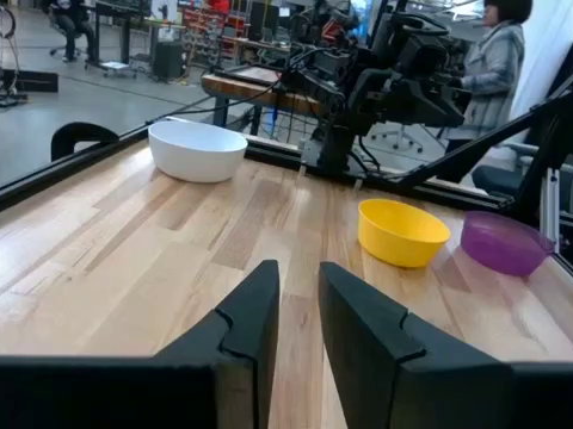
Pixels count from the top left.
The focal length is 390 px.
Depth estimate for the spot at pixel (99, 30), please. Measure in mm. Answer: 4512 millimetres.
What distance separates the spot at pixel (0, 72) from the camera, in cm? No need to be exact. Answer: The camera is 358 centimetres from the spot at pixel (0, 72).
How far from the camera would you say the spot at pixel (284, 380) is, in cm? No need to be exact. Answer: About 29 centimetres.
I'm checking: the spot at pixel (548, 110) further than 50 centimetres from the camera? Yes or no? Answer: Yes
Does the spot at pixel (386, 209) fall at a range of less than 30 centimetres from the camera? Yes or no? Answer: No
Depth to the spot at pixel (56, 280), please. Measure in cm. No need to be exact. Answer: I'd estimate 33 centimetres.
